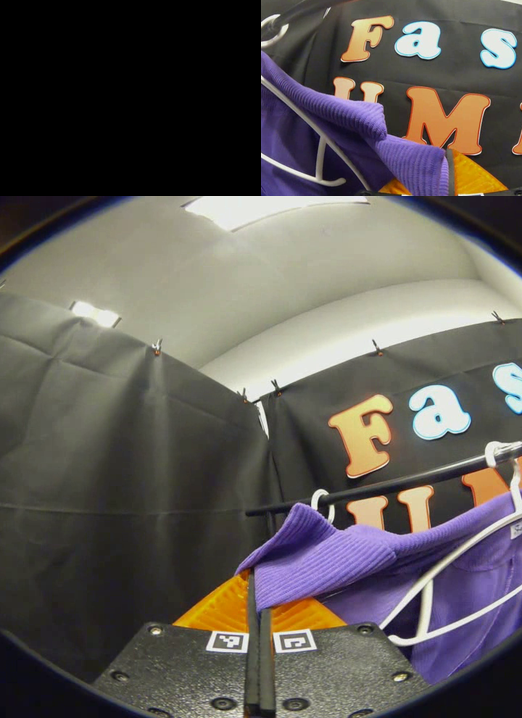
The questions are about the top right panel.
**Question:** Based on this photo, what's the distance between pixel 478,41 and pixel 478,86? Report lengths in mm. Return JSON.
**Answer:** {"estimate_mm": 305}

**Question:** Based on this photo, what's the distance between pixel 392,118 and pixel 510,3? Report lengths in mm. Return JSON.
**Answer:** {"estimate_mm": 1188}

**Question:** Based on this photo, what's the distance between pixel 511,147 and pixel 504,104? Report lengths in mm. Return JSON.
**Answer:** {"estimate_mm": 241}

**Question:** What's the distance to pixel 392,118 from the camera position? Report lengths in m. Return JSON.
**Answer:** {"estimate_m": 0.764}

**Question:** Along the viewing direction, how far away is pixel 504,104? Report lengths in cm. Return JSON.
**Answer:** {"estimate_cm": 59.2}

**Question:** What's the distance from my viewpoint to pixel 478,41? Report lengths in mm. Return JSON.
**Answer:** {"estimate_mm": 718}

